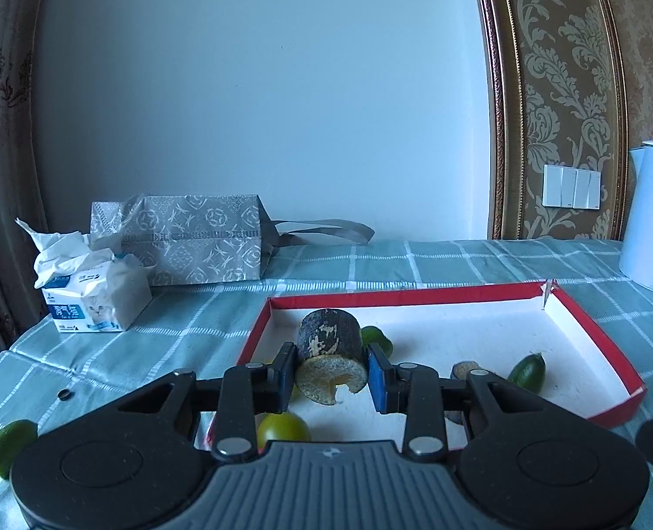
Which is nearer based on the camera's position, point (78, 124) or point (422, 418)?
point (422, 418)

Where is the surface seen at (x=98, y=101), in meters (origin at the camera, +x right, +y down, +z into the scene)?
(-0.619, -0.447, 0.642)

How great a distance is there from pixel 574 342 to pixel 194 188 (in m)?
0.78

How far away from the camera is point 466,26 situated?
50.6 cm

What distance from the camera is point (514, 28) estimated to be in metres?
0.45

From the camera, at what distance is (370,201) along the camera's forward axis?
0.70m

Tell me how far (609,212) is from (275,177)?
80.6 cm

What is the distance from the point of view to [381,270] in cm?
45.8

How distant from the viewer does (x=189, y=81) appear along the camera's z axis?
0.62 meters

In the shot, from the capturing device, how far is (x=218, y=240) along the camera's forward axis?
44.3cm

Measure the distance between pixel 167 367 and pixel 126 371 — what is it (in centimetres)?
4.8

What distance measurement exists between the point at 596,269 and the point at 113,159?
3.557 feet

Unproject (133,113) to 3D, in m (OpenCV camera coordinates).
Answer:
(-0.488, -0.384, 0.655)

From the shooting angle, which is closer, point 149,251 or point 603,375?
point 603,375

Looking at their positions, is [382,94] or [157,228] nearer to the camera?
[157,228]

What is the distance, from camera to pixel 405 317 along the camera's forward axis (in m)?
0.32

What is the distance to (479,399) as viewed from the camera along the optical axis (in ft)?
0.24

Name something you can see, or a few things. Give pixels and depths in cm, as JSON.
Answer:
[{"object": "dark-skinned cylinder chunk", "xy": [329, 352], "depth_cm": 12.8}, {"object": "red-rimmed white tray", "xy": [596, 330], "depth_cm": 21.8}, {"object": "round green fruit", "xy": [284, 430], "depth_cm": 17.5}, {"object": "tissue pack", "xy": [89, 295], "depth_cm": 31.0}, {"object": "grey bag", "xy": [190, 242], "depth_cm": 43.6}]
